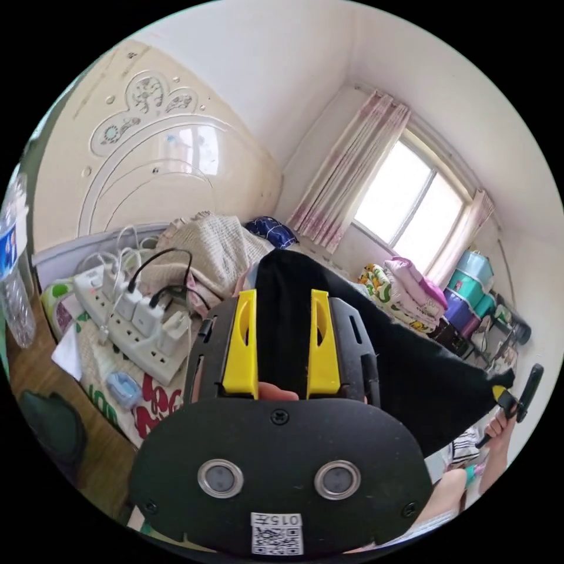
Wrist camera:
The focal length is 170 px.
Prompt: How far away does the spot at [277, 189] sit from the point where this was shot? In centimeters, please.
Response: 159.7cm

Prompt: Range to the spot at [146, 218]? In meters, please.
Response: 0.455m

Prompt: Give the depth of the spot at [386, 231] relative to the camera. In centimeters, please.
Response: 194.1cm

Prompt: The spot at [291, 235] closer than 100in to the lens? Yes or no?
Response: Yes

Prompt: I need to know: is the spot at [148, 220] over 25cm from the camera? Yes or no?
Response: Yes

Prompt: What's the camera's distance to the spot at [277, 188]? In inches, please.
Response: 62.1in

